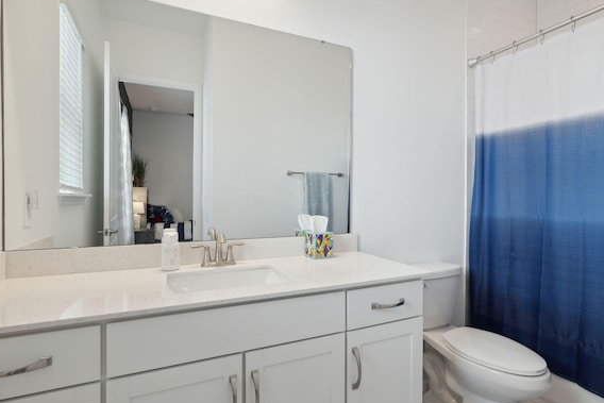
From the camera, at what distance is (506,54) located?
6.39 ft

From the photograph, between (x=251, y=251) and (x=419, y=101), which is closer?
(x=251, y=251)

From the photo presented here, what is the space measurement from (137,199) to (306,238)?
0.79m

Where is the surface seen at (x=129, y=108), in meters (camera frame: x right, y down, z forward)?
(-0.74, -0.39, 1.31)

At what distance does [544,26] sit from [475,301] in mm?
2073

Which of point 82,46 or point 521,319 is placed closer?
point 82,46

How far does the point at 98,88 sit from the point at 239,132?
1.96ft

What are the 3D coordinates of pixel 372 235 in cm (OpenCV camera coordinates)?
(41, 20, 178)

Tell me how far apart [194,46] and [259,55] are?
0.31 metres

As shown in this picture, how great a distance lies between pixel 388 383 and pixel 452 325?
933 mm

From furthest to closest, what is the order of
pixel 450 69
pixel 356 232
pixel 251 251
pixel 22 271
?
pixel 450 69, pixel 356 232, pixel 251 251, pixel 22 271

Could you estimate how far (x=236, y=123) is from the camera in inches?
58.4

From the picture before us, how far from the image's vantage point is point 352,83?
1731 millimetres

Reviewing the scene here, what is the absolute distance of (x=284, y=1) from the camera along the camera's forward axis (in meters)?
1.56

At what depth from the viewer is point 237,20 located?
4.79 ft

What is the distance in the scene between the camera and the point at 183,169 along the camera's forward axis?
4.49 ft

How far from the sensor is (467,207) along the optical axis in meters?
2.12

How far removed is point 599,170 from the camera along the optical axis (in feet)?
4.75

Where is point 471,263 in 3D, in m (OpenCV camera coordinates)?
(1.13, 0.41, 2.04)

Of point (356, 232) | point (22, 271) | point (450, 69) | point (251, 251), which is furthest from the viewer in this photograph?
point (450, 69)

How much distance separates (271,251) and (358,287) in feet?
1.77

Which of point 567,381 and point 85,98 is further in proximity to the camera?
point 567,381

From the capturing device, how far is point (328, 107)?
169 cm
